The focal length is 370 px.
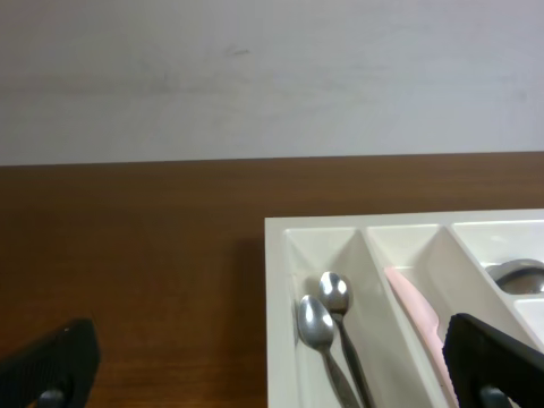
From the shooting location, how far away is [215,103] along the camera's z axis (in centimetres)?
58.2

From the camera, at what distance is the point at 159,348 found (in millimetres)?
298

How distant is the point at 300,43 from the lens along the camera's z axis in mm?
543

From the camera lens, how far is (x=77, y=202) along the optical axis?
0.512m

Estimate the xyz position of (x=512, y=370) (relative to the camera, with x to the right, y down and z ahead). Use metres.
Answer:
(0.046, 0.032, 0.069)

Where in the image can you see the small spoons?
[324, 323]

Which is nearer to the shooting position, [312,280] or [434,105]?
[312,280]

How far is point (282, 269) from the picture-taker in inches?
11.93

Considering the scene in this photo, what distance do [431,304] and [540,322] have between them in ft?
0.265

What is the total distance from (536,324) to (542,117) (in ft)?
1.524

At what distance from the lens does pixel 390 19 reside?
52.8 centimetres

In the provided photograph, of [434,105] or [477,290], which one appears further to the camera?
[434,105]

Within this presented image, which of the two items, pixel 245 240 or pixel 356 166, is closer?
pixel 245 240

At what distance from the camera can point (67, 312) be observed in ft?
1.096

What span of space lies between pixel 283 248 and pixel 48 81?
483 mm

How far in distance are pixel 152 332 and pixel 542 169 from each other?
600 millimetres

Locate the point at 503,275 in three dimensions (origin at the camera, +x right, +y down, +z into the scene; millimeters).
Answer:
(220, 68, 344)

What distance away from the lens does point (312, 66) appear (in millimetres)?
558
